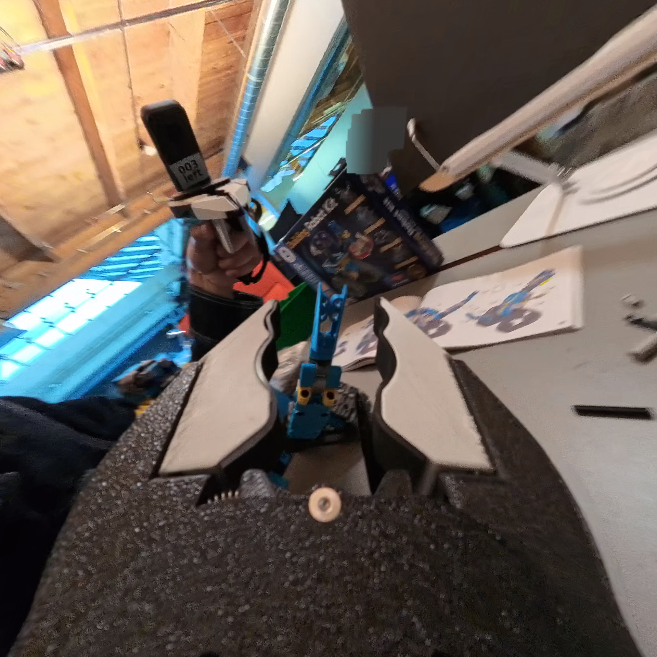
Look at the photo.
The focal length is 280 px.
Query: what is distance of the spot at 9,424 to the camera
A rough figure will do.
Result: 27 cm
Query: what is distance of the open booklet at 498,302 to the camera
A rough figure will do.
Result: 29 cm
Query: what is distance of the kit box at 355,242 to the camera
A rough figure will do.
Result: 51 cm
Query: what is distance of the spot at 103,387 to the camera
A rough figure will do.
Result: 486 cm
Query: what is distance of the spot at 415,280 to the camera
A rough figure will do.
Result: 51 cm
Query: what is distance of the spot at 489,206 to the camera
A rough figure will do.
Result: 184 cm
